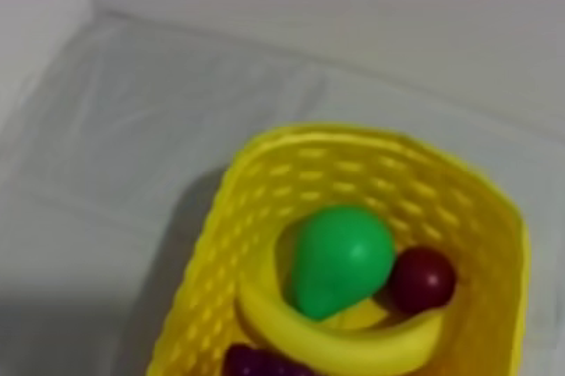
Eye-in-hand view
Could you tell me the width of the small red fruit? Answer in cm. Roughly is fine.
5 centimetres
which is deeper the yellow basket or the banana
The banana
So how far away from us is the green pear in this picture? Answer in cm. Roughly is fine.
37 centimetres
